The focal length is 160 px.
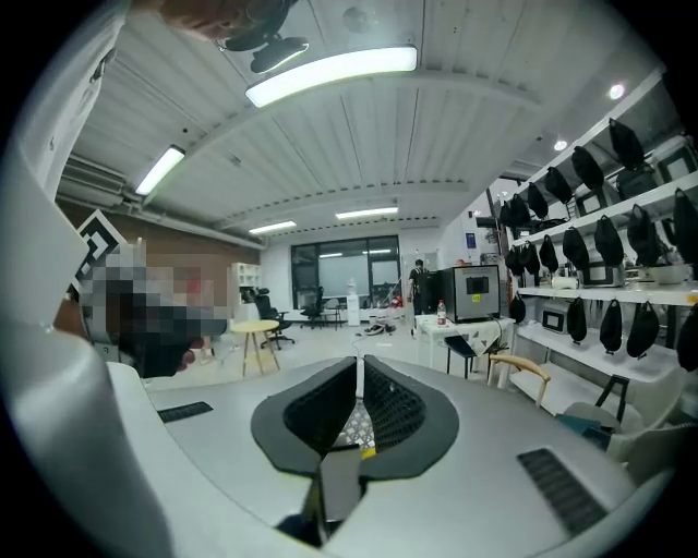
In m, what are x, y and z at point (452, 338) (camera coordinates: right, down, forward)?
(1.069, 0.697, 1.641)

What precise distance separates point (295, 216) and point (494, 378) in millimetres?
4686

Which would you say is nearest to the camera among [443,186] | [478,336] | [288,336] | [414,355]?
[478,336]

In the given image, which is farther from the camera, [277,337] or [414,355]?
[277,337]

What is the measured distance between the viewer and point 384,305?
4.586m

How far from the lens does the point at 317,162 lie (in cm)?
206.2

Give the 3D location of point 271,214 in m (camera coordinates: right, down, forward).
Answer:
(-1.774, -1.290, 3.027)

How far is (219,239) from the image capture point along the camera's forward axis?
3334 millimetres

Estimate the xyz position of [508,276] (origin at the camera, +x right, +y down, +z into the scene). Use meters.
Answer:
(1.702, -0.005, 1.458)

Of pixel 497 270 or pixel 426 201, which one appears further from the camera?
pixel 426 201

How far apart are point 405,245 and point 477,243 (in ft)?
7.000

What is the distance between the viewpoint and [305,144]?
168.4cm

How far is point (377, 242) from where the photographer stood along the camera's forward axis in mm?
4768

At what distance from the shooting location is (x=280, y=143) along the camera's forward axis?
5.226ft

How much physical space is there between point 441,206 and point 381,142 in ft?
7.977

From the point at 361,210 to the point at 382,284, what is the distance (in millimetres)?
2353

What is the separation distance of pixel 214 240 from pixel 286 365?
141.89 inches

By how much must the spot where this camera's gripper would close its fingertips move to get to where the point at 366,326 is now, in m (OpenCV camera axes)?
(0.256, 1.225, 3.997)

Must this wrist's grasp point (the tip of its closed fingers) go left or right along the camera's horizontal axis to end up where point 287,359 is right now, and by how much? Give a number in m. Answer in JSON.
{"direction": "left", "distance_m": 1.093}

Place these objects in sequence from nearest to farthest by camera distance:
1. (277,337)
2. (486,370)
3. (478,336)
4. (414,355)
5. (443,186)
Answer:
1. (478,336)
2. (486,370)
3. (414,355)
4. (443,186)
5. (277,337)

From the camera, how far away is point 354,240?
4.849m

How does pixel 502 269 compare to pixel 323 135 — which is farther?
pixel 502 269

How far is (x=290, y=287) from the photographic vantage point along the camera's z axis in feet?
15.846

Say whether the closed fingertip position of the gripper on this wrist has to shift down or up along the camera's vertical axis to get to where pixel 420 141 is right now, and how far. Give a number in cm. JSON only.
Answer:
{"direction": "up", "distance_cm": 178.8}

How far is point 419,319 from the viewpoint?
156.0 centimetres

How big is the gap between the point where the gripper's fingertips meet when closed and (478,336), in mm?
1426

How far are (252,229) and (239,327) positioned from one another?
2.635m
